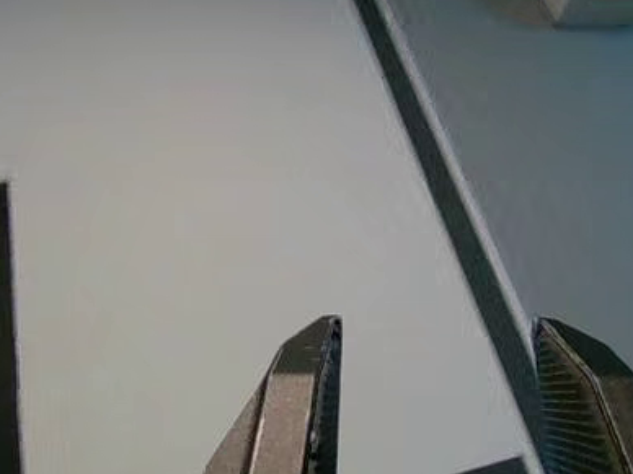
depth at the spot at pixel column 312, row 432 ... 7.9 centimeters
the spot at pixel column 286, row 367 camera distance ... 9.0 centimeters
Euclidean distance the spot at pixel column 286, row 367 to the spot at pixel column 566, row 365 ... 4.0 centimeters
